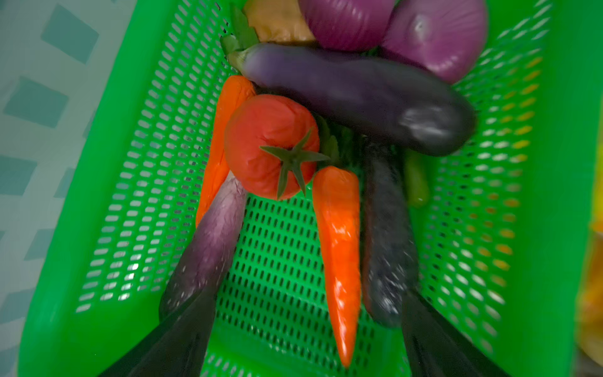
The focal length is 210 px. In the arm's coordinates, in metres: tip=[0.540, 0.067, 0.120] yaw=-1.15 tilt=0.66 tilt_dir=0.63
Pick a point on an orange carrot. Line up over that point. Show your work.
Orange carrot: at (339, 248)
Going straight down, the gripper lands at: (320, 262)
Offset right in the image ~ 0.017 m
Offset up in the image ~ 0.014 m
Image right, in the arm's axes = (cos(yaw), sin(yaw)) = (cos(-1.15), sin(-1.15)) = (0.408, -0.913)
Image up, in the arm's axes = (-sin(yaw), cos(yaw)) = (0.913, 0.408)
Move = offset right * image right + offset up * image up = 0.017 * (0.408, -0.913) + 0.014 * (0.913, 0.408) = (0.020, -0.010) m
Goal = tip + move = (0.540, 0.067) + (0.020, -0.010) = (0.560, 0.057) m
Distance to move = sqrt(0.020**2 + (-0.010)**2) = 0.022 m
Lined up before the move (within 0.02 m)? 0.022 >= 0.02, so no
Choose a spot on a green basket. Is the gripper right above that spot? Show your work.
Green basket: at (146, 164)
Going straight down, the gripper lands at: (320, 262)
Offset right in the image ~ -0.125 m
Offset up in the image ~ 0.075 m
Image right, in the arm's axes = (cos(yaw), sin(yaw)) = (cos(-1.15), sin(-1.15)) = (0.408, -0.913)
Image up, in the arm's axes = (-sin(yaw), cos(yaw)) = (0.913, 0.408)
Move = offset right * image right + offset up * image up = -0.125 * (0.408, -0.913) + 0.075 * (0.913, 0.408) = (0.017, 0.145) m
Goal = tip + move = (0.540, 0.067) + (0.017, 0.145) = (0.557, 0.212) m
Distance to move = sqrt(0.017**2 + 0.145**2) = 0.146 m
Lined up (within 0.02 m)? 0.146 >= 0.02, so no
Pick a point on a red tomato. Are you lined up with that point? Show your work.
Red tomato: at (267, 143)
Going straight down, the gripper lands at: (320, 262)
Offset right in the image ~ -0.028 m
Offset up in the image ~ 0.082 m
Image right, in the arm's axes = (cos(yaw), sin(yaw)) = (cos(-1.15), sin(-1.15)) = (0.408, -0.913)
Image up, in the arm's axes = (-sin(yaw), cos(yaw)) = (0.913, 0.408)
Move = offset right * image right + offset up * image up = -0.028 * (0.408, -0.913) + 0.082 * (0.913, 0.408) = (0.063, 0.059) m
Goal = tip + move = (0.540, 0.067) + (0.063, 0.059) = (0.603, 0.126) m
Distance to move = sqrt(0.063**2 + 0.059**2) = 0.086 m
Lined up (within 0.02 m)? 0.086 >= 0.02, so no
